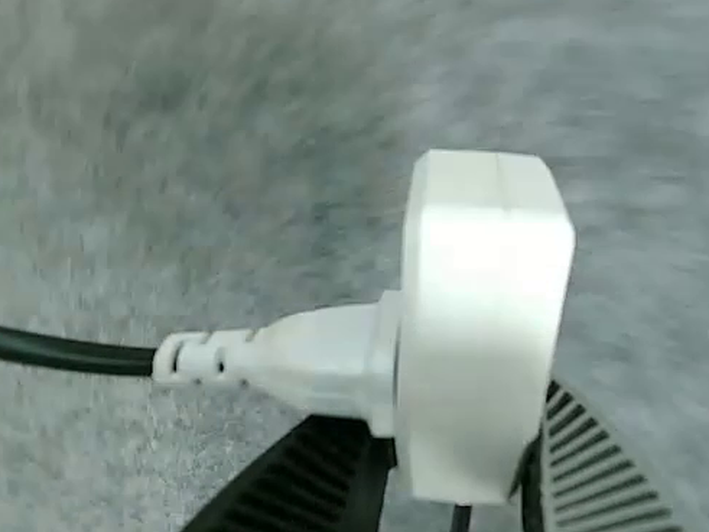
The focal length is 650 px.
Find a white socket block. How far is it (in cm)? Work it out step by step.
Position in the image: (490, 234)
Edge pixels: (401, 324), (558, 332)
Apparent span = √((558 - 401)² + (332 - 324)²) = 157 px
Physical span ≈ 2.3 cm
Depth = focal length × physical span / apparent span = 650 × 2.3 / 157 = 9.5 cm
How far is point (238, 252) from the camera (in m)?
0.216
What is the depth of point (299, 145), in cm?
20.4
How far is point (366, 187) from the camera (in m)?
0.200
